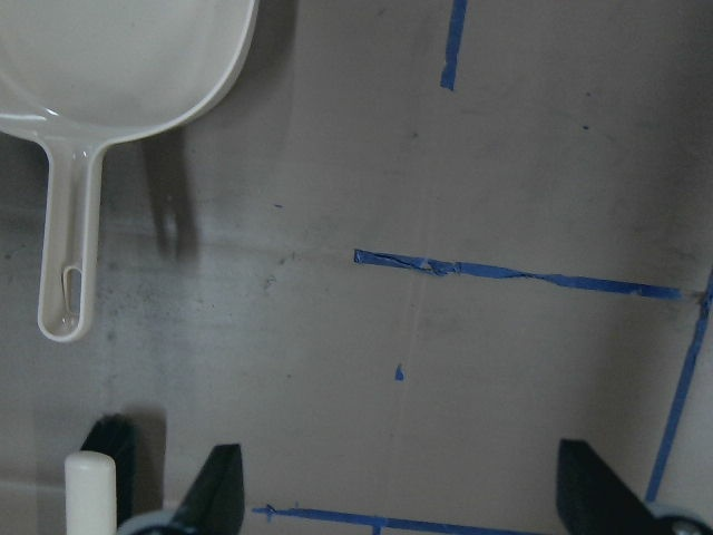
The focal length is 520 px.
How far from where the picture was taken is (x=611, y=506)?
0.377ft

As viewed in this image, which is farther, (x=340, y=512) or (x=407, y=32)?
(x=340, y=512)

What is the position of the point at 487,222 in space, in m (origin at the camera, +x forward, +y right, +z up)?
(0.407, 0.101, 0.035)

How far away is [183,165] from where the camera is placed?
39.9cm

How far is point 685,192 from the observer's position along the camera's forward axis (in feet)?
1.306

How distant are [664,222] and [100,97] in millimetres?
442

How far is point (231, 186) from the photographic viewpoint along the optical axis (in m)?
0.402

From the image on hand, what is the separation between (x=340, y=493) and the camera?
45.8 centimetres

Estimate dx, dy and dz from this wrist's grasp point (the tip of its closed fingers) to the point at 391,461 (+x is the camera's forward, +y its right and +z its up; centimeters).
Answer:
(29.1, 1.7, -11.2)

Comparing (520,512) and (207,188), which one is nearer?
(207,188)

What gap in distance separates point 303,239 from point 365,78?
0.130m

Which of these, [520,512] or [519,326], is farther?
[520,512]

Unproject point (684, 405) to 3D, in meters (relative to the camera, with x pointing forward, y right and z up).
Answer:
(0.440, 0.278, -0.117)

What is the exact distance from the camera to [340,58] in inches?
15.05

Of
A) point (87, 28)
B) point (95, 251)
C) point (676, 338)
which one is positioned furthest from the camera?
point (676, 338)

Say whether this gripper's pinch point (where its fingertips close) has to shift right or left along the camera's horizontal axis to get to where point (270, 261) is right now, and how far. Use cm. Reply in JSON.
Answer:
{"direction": "left", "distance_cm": 8.3}

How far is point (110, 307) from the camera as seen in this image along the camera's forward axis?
1.387ft

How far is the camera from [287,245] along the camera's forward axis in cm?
41.2

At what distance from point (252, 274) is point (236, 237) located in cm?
3.2

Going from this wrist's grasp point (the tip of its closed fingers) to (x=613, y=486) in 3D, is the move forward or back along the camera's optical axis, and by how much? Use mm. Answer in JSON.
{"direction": "back", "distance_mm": 42}

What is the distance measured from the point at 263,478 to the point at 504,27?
415 mm

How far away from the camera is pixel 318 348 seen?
1.409ft

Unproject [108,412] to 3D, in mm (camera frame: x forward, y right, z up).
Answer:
(443, -214, -125)

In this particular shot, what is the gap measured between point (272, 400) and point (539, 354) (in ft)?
0.746

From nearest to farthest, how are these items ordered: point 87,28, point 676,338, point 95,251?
point 95,251 < point 87,28 < point 676,338

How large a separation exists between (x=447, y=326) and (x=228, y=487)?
0.313 m

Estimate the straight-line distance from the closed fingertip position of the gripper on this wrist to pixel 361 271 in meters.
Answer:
0.262
